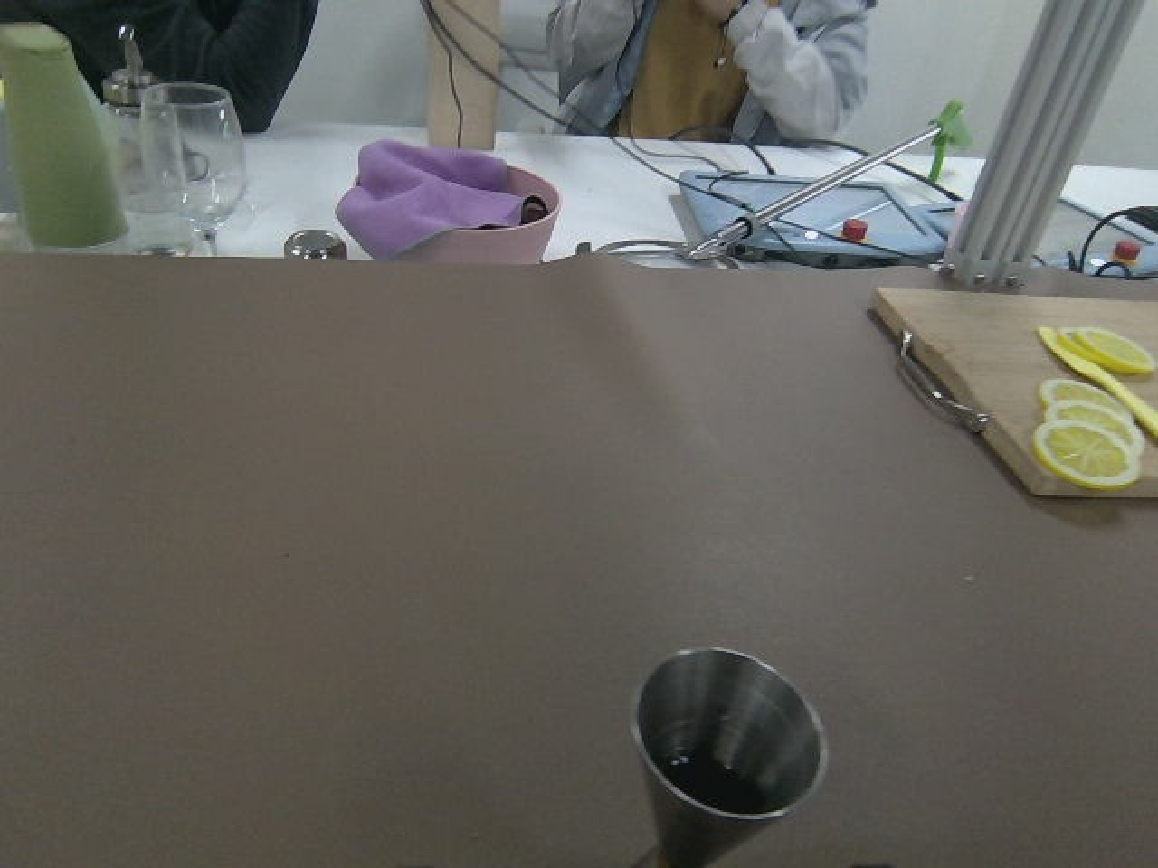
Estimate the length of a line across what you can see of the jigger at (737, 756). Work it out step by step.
Physical size ≈ 5.0 cm
Edges: (641, 758), (828, 756)
Size in pixels = √((828 − 641)² + (758 − 756)²) = 187 px
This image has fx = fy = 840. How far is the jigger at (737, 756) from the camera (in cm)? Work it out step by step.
Depth = focal length × physical size ÷ size in pixels = 840 × 5.0 ÷ 187 = 22.5 cm
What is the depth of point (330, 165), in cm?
108.0
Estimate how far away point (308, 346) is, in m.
0.54
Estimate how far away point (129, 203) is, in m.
0.70
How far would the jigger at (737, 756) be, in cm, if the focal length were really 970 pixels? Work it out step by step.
Depth = focal length × physical size ÷ size in pixels = 970 × 5.0 ÷ 187 = 25.9 cm
